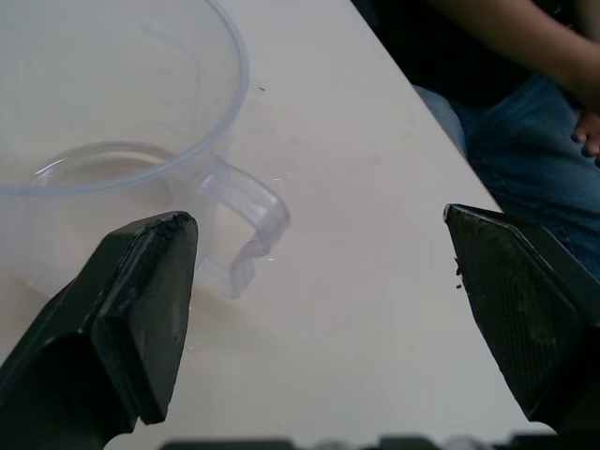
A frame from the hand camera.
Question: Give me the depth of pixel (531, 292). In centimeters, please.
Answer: 6.5cm

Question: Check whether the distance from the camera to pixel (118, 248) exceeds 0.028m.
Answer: yes

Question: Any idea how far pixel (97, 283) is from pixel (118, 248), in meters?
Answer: 0.009m

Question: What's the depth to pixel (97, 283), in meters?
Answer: 0.060m

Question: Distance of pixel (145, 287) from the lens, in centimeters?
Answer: 6.3cm

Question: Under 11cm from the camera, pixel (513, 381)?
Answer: yes

